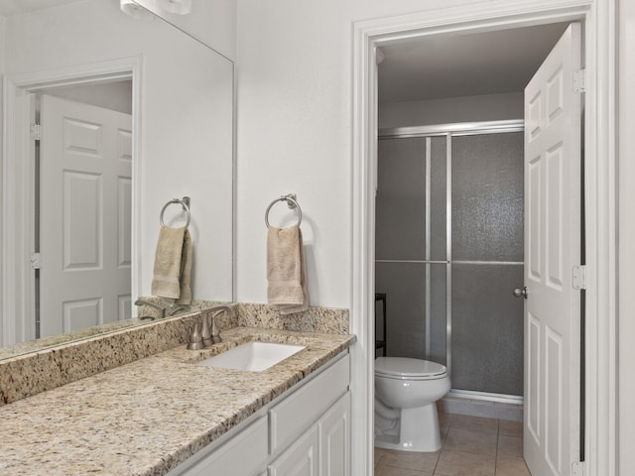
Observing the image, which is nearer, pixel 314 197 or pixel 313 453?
pixel 313 453

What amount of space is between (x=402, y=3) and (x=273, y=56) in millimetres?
566

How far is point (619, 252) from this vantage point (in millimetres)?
1677

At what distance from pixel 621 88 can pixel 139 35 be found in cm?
161

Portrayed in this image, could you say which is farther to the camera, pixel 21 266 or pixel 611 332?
pixel 611 332

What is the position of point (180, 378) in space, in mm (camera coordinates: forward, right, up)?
(1351, -379, -387)

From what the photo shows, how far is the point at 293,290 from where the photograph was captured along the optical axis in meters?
1.94

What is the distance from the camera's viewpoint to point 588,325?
1.74m

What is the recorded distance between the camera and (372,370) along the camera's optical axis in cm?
202

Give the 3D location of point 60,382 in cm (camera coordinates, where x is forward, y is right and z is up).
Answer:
(128, -67, -38)

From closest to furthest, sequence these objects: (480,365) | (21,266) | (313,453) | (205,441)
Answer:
(205,441)
(21,266)
(313,453)
(480,365)

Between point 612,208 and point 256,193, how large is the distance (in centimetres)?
135

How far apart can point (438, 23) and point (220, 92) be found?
0.91m

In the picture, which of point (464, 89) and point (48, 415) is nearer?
point (48, 415)

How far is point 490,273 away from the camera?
3.43m

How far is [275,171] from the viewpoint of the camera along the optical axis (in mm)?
2086

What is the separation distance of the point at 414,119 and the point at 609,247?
112 inches

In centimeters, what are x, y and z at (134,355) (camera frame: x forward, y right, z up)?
(154, -58, -37)

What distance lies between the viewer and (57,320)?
4.36 feet

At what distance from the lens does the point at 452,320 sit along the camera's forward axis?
3510 mm

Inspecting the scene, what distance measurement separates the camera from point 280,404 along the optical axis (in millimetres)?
1339

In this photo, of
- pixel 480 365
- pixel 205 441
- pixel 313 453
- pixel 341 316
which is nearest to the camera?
pixel 205 441

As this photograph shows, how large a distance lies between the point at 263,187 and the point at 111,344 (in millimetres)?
922
